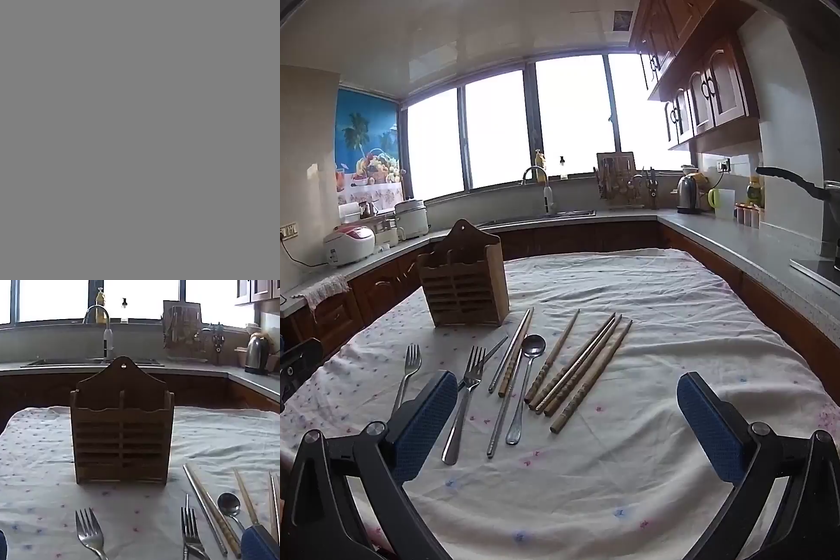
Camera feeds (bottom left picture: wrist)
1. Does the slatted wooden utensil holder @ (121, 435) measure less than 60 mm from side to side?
No
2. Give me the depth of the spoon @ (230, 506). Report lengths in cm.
Roughly 34.9 cm
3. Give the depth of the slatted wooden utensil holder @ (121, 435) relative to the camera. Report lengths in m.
Roughly 0.392 m
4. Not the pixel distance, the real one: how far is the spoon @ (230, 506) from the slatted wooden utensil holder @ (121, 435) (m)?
Roughly 0.176 m
